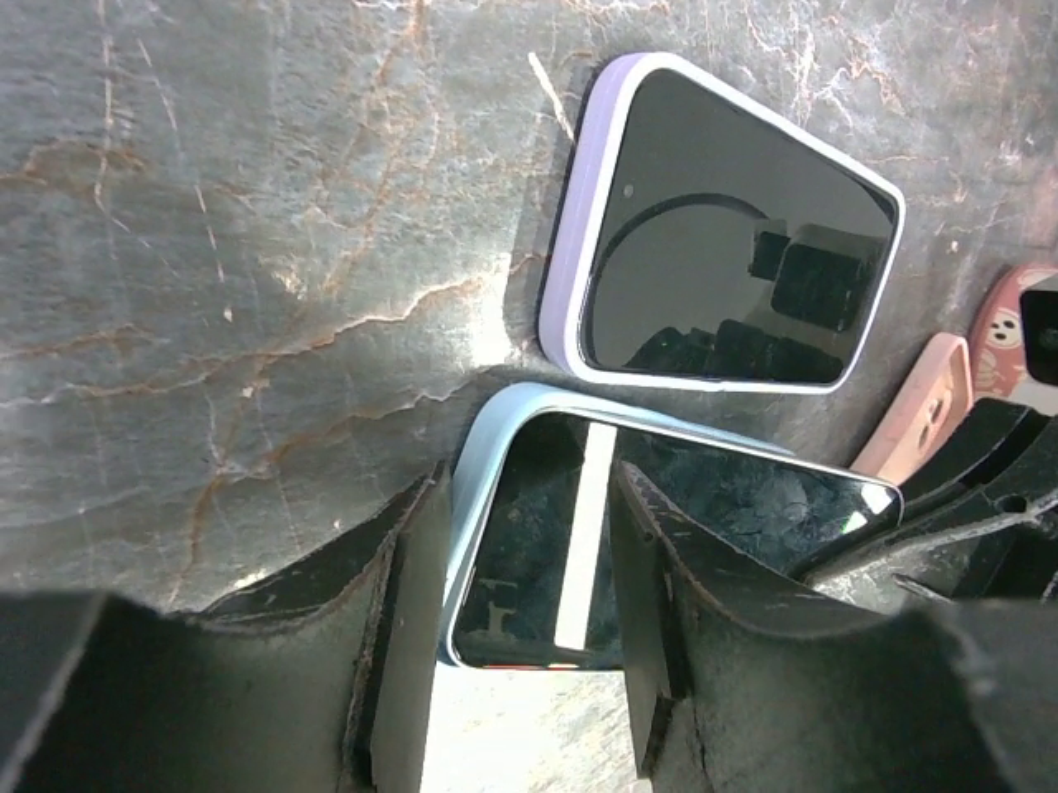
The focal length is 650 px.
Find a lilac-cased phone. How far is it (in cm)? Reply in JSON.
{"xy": [728, 232], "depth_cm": 17.2}
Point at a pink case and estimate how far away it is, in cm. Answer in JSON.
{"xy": [926, 397], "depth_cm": 30.2}
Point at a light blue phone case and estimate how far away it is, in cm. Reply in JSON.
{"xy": [468, 496], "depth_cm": 14.8}
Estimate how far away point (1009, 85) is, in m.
0.28
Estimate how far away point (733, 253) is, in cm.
17.7
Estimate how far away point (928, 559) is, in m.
0.21
